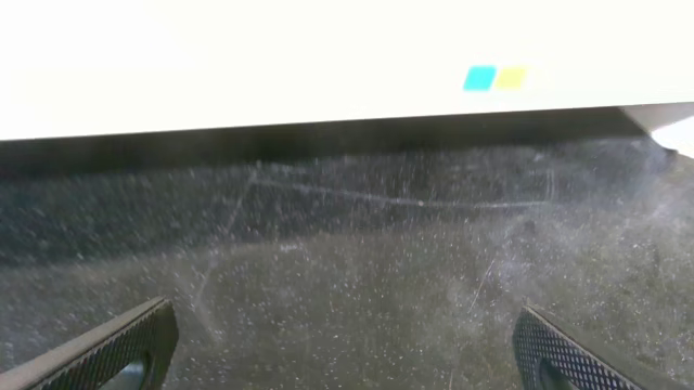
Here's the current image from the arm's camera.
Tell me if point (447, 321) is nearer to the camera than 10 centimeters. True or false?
False.
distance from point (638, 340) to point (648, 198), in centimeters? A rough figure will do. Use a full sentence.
The distance of point (638, 340) from point (648, 198) is about 16 centimeters.
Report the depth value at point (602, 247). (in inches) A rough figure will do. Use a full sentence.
The range from the camera to point (602, 247) is 12 inches.
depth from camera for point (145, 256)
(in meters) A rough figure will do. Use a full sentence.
From where the picture was taken, point (145, 256) is about 0.26 meters away.
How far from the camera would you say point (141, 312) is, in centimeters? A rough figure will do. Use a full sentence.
Point (141, 312) lies at roughly 8 centimeters from the camera.
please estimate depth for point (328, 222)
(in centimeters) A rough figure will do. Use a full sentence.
The depth of point (328, 222) is 30 centimeters.
